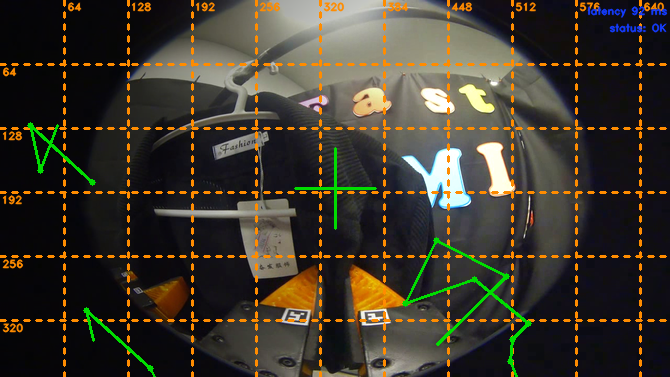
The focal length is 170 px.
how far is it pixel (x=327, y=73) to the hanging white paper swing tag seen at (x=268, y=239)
Approx. 273.8 centimeters.
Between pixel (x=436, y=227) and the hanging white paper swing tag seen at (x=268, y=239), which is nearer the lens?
The hanging white paper swing tag seen at (x=268, y=239).
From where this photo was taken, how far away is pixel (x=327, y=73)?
Approx. 193.3 centimeters.
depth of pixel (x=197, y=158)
Approx. 11.6 centimeters.
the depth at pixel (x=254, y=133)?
Approx. 12.9 centimeters.
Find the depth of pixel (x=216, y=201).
Approx. 12.3 centimeters.
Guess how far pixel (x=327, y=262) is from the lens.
Approx. 11.6 centimeters.
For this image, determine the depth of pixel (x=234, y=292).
Approx. 11.9 centimeters.
